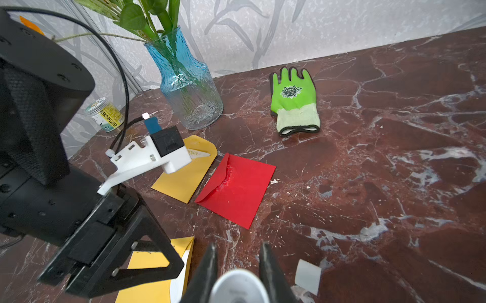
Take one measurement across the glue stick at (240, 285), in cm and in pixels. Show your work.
True span ≈ 1.9 cm
Opposite edges: (213, 285), (264, 285)
Apparent span = 264 - 213 = 51 px
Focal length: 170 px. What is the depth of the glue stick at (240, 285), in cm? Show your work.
Distance from the camera = focal length · true span / apparent span = 170 · 1.9 / 51 = 6.3 cm
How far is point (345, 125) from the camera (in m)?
0.307
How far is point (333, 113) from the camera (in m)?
0.335
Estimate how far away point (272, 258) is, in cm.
8.0
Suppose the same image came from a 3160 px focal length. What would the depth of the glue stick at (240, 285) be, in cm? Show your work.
Distance from the camera = focal length · true span / apparent span = 3160 · 1.9 / 51 = 117.7 cm
